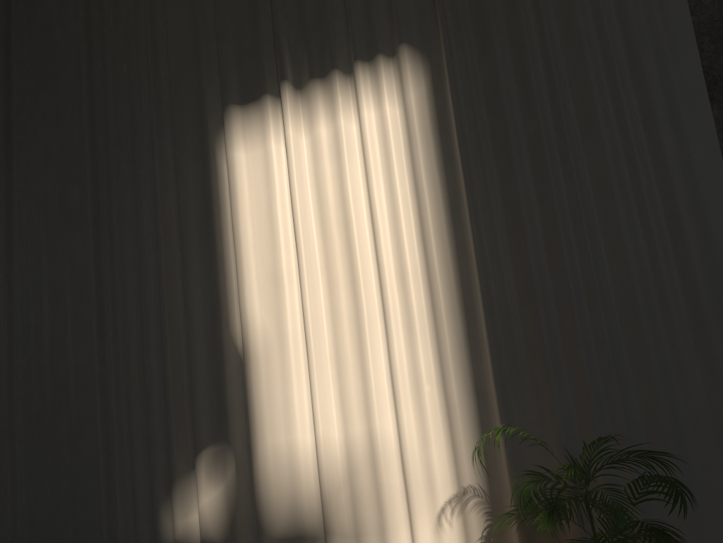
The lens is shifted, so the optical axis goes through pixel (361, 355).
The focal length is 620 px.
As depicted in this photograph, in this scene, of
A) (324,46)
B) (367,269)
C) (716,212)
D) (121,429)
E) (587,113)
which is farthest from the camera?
(121,429)

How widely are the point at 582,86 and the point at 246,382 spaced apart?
3.28 m

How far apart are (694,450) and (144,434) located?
4244mm

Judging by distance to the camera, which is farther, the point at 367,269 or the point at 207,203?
the point at 207,203

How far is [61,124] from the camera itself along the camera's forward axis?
6.14m

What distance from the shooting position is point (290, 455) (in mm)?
4798

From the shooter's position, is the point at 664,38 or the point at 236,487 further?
the point at 236,487

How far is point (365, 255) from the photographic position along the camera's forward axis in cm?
478

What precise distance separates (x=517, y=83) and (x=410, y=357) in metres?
2.12

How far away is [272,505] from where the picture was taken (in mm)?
4803

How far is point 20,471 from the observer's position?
19.4 feet

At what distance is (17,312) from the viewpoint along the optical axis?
6.14 m

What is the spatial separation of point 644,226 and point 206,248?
344 cm

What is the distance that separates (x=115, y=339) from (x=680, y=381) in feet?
14.9

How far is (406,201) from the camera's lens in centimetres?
469

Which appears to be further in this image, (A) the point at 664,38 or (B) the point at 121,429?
(B) the point at 121,429

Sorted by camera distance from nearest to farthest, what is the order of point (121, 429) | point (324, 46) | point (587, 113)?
point (587, 113) → point (324, 46) → point (121, 429)

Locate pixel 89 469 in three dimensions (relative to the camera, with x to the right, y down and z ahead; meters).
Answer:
(-2.45, 1.02, 5.58)

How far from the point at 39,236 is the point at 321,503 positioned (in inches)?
155

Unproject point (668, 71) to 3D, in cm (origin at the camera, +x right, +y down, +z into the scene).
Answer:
(202, -186, 408)

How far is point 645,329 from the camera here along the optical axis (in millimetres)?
3947

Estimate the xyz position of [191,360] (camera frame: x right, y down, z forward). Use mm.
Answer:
(-1423, 39, 5200)

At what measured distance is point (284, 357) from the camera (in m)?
4.91
